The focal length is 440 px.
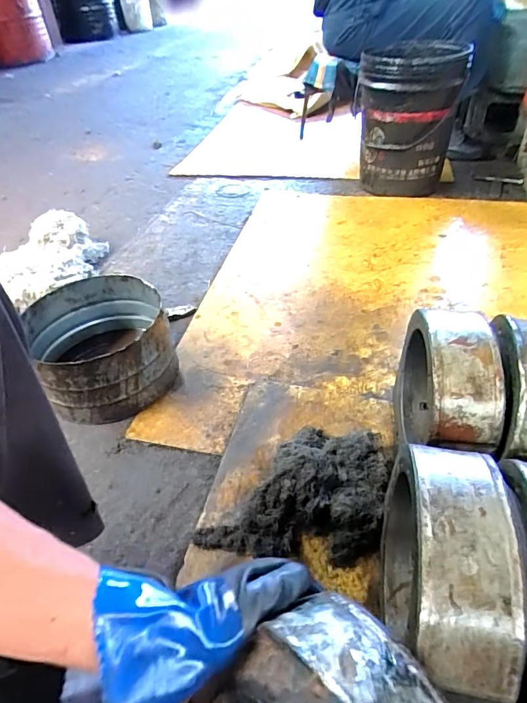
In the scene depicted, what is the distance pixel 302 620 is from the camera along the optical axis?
1.131 feet

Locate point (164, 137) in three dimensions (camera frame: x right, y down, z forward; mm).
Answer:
(-447, -969, 2003)

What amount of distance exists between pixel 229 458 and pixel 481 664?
0.446m

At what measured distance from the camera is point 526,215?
49.95 inches

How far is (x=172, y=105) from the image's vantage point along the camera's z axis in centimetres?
245.4

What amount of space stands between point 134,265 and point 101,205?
481 mm

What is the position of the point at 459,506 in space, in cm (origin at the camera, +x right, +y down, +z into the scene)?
(16.9, 13.3, 38.1)

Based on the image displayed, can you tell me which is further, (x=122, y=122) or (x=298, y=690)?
(x=122, y=122)

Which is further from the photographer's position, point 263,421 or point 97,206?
point 97,206

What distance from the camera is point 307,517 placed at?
0.603 metres

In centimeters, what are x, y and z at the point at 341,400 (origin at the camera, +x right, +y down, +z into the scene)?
(14.1, 8.9, 80.3)

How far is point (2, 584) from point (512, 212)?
1457 millimetres

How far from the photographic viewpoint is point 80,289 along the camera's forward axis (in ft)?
2.935

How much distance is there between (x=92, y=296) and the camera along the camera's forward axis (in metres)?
0.916

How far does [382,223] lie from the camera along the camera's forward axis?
50.40 inches

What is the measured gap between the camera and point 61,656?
0.978 ft

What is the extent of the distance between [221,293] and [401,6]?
1.162 m

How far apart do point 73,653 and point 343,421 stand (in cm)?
54.2

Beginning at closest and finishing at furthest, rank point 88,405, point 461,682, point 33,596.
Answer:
point 33,596 → point 461,682 → point 88,405

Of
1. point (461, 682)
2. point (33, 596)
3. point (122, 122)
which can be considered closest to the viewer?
point (33, 596)

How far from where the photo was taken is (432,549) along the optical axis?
358 mm

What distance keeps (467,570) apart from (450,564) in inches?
0.51

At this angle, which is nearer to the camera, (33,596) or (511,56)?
(33,596)
